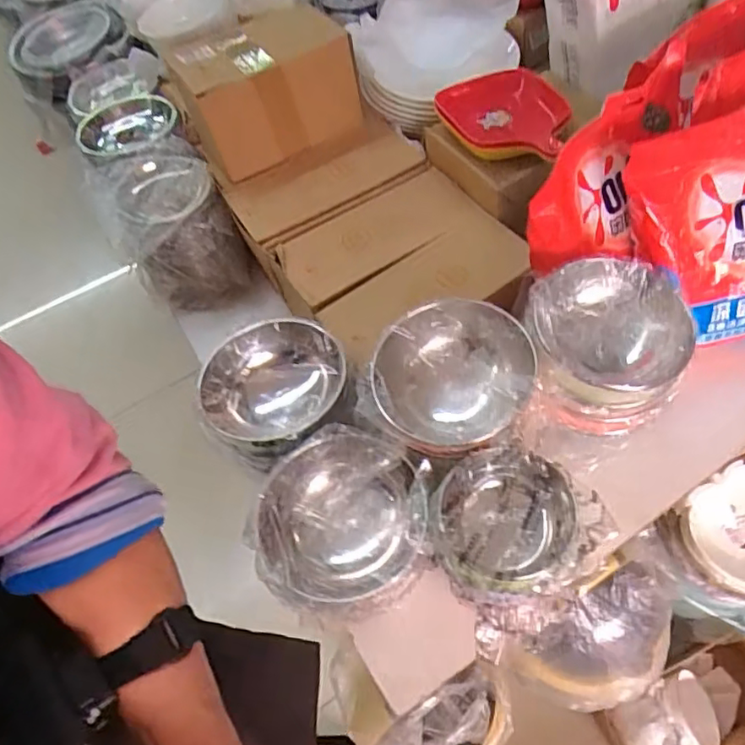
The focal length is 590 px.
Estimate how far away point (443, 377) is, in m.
0.57
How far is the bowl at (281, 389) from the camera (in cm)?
64.7
